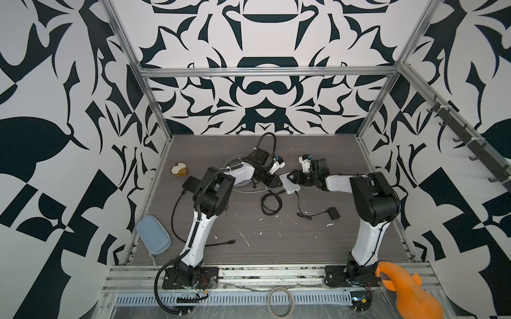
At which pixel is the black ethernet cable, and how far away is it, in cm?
(234, 241), 83.4 cm
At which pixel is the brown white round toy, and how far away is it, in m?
(180, 169), 1.040 m
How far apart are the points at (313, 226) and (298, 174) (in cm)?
23.6
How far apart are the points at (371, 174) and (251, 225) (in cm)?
53.3
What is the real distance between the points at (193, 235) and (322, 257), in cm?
52.1
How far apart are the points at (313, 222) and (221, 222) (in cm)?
41.1
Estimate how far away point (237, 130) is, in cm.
127.1
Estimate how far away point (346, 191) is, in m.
0.66
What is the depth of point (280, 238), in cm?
85.5
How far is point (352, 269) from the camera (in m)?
0.67
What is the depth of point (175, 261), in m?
0.65
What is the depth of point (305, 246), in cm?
84.0
